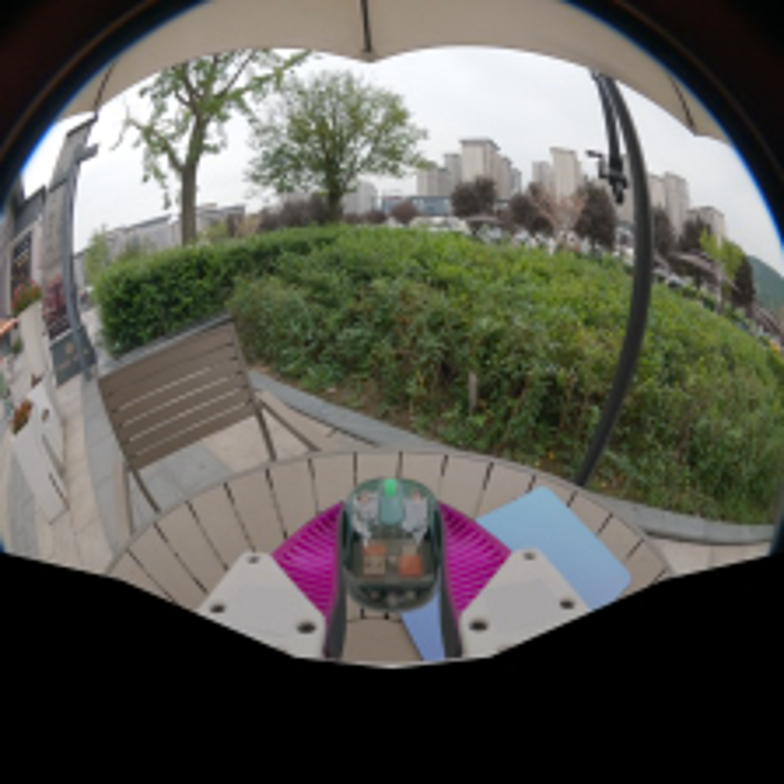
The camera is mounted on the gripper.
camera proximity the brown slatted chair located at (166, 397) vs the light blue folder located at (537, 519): The light blue folder
